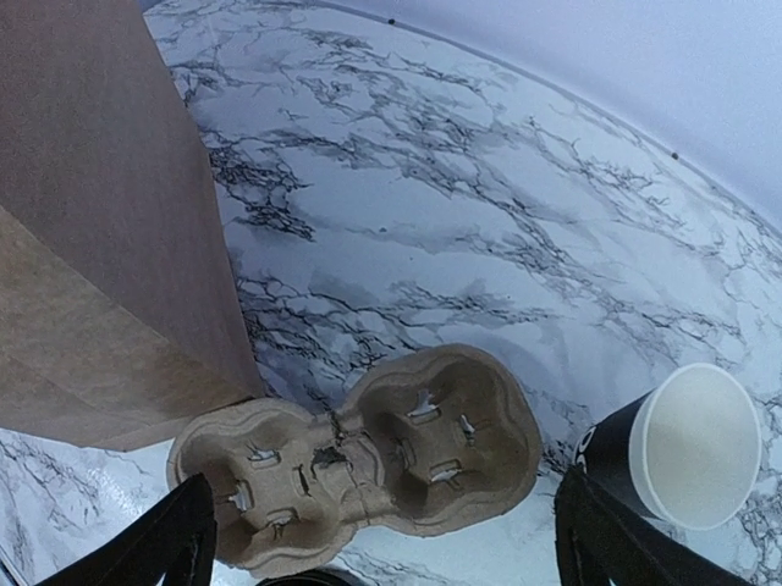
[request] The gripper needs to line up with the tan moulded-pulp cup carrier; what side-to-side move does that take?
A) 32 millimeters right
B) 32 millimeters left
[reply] A
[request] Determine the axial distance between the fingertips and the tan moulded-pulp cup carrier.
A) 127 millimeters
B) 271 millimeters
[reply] A
